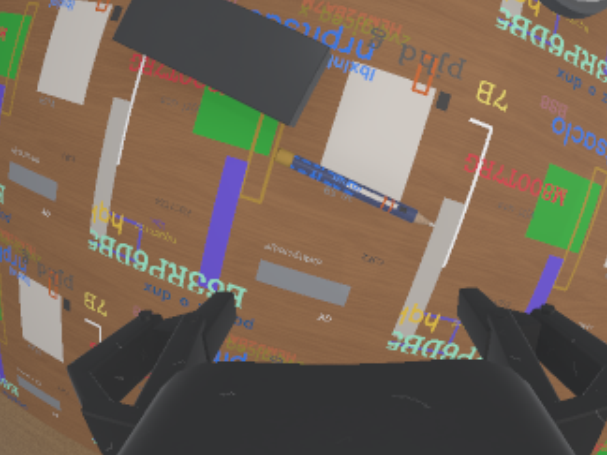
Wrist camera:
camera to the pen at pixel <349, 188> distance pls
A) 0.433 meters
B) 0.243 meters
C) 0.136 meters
B) 0.243 meters
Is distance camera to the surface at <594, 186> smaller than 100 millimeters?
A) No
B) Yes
A) No
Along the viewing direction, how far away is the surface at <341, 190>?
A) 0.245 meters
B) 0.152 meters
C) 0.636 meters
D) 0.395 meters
A) 0.245 meters
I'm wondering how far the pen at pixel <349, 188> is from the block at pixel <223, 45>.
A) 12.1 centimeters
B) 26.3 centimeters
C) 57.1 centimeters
A) 12.1 centimeters
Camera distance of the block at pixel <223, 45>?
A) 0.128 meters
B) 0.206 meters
B) 0.206 meters
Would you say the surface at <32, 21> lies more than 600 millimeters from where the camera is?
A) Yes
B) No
B) No
